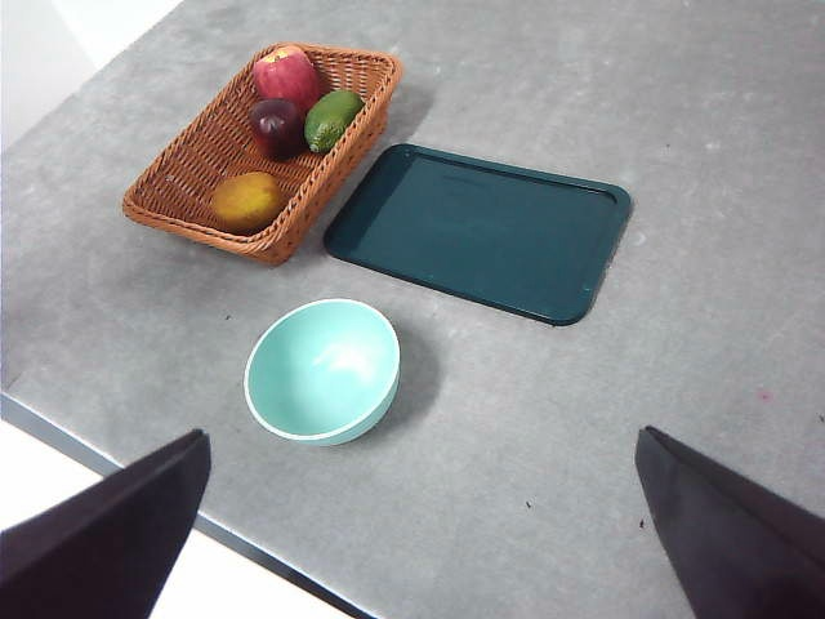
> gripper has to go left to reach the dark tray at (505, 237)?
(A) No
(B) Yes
(A) No
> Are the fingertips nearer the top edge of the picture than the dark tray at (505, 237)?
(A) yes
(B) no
(B) no
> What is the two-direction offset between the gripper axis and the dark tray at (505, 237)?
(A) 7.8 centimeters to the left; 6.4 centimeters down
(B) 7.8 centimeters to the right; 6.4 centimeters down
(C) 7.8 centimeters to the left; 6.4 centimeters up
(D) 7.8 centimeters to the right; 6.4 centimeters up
(B) 7.8 centimeters to the right; 6.4 centimeters down
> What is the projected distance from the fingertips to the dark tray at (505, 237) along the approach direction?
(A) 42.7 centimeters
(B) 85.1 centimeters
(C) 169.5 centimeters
(A) 42.7 centimeters
